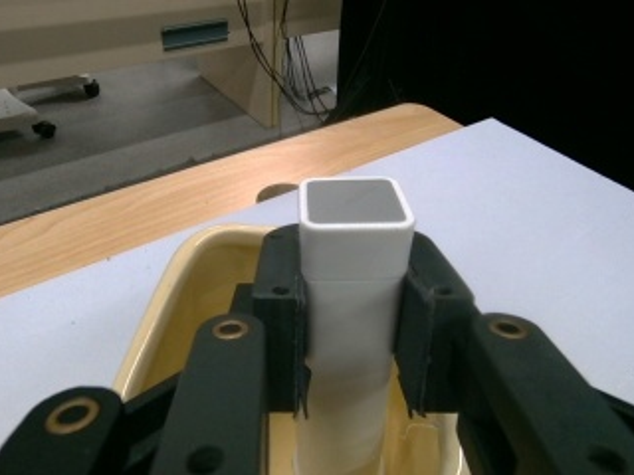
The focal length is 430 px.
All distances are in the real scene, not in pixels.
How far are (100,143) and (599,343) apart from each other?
1.619 meters

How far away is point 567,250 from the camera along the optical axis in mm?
317

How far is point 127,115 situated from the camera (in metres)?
1.668

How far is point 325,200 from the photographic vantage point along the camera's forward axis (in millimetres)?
94

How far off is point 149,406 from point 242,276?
0.085 metres

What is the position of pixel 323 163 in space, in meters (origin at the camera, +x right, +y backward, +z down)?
(0.006, -0.411, -0.071)

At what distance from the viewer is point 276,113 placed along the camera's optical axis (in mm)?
1644

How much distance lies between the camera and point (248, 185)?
37.7 centimetres

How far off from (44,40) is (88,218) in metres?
1.031

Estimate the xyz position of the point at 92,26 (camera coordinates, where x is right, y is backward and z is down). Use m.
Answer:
(-0.599, -1.114, -0.562)

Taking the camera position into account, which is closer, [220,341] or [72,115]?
[220,341]

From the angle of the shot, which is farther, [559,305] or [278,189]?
[278,189]

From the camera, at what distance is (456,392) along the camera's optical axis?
78 mm

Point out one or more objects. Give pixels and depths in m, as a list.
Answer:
- cream cup (177, 287): 0.123 m

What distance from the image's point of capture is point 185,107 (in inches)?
68.87

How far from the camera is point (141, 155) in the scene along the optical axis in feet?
4.841

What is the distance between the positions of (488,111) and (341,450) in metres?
1.359

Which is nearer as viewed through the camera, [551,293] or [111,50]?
[551,293]
